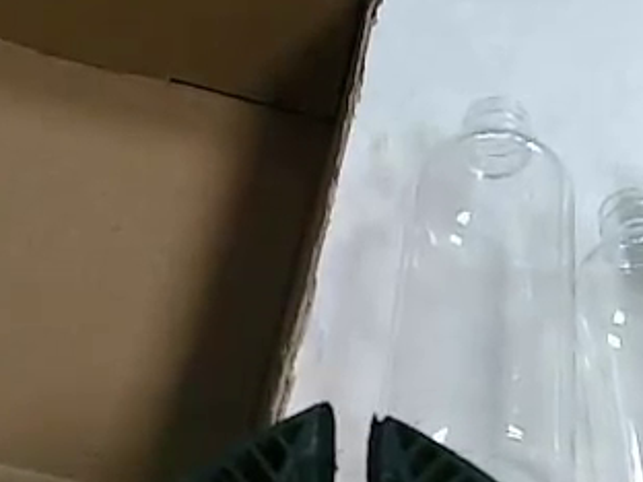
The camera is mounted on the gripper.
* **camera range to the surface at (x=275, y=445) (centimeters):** 12.7
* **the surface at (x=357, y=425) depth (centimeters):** 21.5
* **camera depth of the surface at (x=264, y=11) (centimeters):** 24.2
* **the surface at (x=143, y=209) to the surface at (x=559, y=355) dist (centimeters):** 11.2
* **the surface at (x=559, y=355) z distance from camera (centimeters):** 23.4
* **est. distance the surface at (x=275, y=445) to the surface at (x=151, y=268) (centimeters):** 11.0
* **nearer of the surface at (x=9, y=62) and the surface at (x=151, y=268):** surface at (x=151, y=268)
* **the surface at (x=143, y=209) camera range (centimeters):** 24.0
